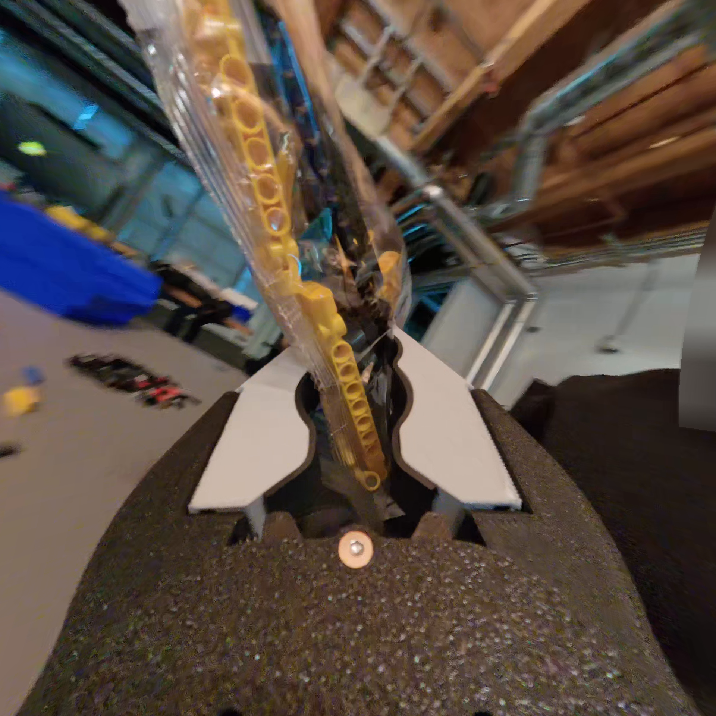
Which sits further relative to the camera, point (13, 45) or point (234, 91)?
point (13, 45)

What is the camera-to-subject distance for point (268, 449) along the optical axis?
0.244 feet

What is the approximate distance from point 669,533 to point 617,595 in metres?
0.241

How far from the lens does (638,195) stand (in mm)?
2559

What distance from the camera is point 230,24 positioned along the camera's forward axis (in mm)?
74

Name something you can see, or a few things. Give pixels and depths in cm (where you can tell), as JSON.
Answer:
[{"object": "clear plastic bag", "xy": [217, 128]}, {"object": "grey table", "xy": [77, 445], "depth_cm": 20.2}, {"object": "blue bin", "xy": [66, 267], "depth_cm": 39.5}]

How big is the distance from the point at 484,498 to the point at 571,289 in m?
3.615

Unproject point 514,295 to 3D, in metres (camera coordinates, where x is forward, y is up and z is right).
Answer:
(3.181, 0.665, 1.657)

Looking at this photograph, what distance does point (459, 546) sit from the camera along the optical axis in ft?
0.172

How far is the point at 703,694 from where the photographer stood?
15.7 centimetres

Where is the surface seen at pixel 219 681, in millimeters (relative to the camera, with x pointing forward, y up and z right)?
(39, -42, -18)

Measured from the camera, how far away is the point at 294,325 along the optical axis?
0.092 metres

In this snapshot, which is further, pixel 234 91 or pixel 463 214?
pixel 463 214

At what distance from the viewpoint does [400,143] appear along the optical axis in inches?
123.10

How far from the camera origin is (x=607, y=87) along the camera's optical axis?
146.5 centimetres

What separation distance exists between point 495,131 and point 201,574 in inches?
144.10

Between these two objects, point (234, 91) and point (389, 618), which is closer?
point (389, 618)

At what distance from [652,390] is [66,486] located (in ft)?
1.499
